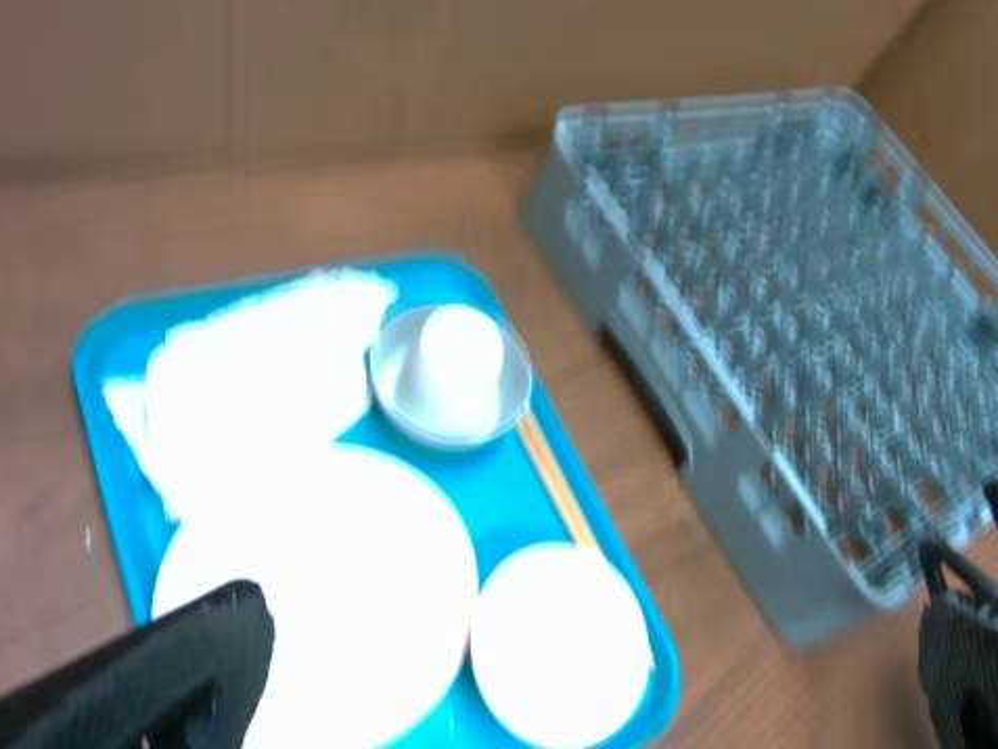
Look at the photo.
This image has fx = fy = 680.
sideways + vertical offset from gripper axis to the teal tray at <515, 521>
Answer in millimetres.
It's 62 millimetres left and 252 millimetres down.

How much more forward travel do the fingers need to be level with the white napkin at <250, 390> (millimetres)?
Roughly 323 millimetres.

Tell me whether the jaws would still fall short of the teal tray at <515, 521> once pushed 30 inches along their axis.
no

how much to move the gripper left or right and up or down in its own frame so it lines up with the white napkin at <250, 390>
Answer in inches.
You'd move 9.0 inches left and 5.2 inches down.

